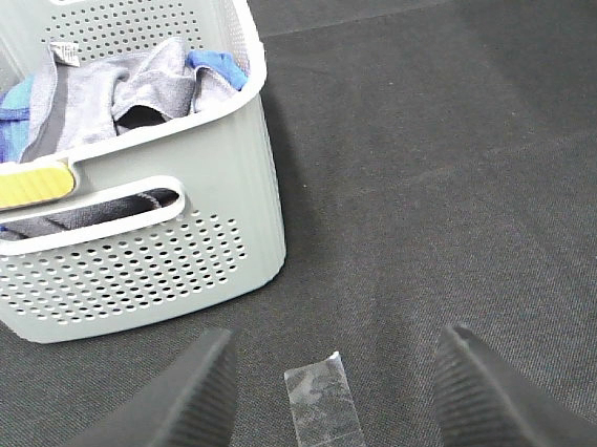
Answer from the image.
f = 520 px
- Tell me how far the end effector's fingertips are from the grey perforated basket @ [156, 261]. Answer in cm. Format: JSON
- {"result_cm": 27.8}
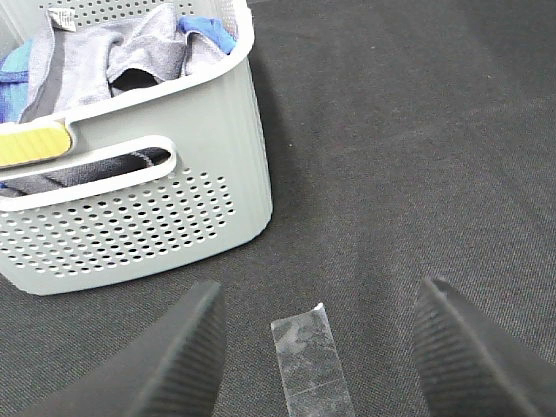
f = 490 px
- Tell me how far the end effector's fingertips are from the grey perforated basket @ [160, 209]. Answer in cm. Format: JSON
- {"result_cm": 27.1}
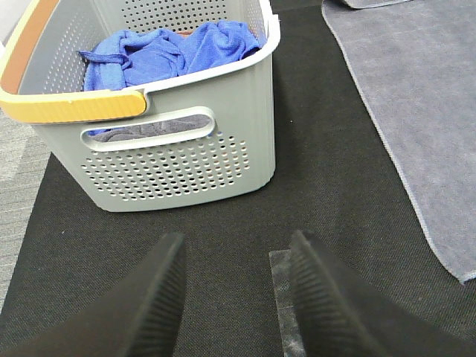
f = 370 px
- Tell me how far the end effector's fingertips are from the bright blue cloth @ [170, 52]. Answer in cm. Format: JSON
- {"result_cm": 44.5}
